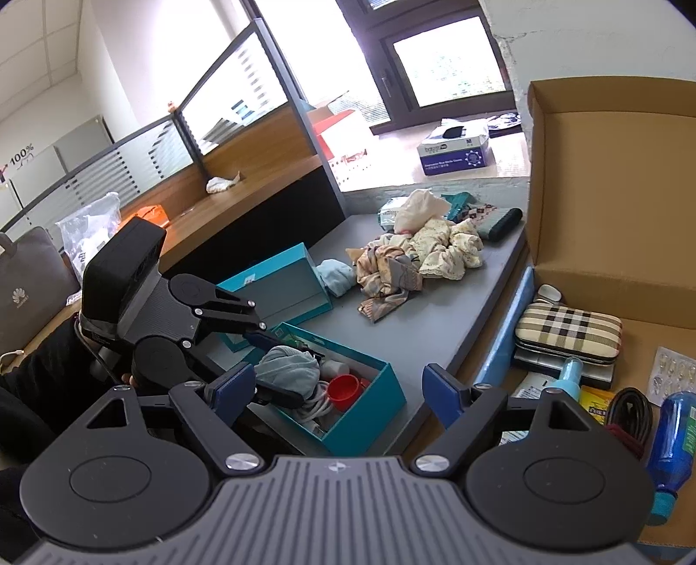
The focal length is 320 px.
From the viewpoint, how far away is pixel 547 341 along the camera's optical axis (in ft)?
0.79

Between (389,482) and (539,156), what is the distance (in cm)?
39.7

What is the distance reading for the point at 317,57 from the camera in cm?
151.4

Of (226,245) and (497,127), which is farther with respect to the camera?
(497,127)

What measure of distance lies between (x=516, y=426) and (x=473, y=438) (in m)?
0.03

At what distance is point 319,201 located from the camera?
68.4cm

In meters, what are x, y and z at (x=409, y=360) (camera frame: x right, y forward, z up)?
(0.071, 0.319, -0.071)

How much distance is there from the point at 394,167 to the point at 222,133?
20.69 inches

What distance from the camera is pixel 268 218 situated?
0.62m

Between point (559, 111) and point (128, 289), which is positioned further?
point (559, 111)

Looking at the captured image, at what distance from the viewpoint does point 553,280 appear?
29.6cm

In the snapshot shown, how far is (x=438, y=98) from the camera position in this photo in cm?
127.8

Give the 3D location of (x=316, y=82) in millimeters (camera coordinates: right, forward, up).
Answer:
(-133, 1650, 1253)

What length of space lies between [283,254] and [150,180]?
3.085 ft

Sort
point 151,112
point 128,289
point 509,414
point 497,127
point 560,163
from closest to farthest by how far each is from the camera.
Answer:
1. point 509,414
2. point 128,289
3. point 560,163
4. point 497,127
5. point 151,112

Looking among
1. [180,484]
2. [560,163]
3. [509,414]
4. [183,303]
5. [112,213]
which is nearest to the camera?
[180,484]

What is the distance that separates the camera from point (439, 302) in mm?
368

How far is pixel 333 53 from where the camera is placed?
4.729 feet

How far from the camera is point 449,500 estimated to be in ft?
0.14

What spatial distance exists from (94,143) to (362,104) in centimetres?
215.8

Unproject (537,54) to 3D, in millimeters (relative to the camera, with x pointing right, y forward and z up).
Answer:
(271, 288, 323)

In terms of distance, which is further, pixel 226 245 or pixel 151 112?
pixel 151 112
